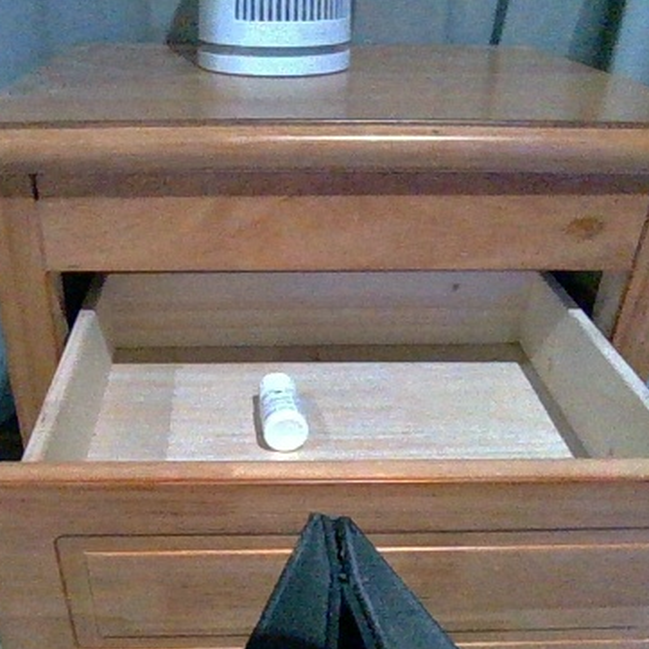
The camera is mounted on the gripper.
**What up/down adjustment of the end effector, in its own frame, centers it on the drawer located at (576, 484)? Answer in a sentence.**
The up/down move of the end effector in its own frame that lines it up with the drawer located at (576, 484) is 11.0 centimetres down.

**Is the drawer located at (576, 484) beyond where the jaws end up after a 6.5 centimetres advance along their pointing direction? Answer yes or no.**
yes

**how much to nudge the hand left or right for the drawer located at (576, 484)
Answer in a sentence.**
Taken left-right from the claw, the drawer located at (576, 484) is located 12.2 centimetres right.

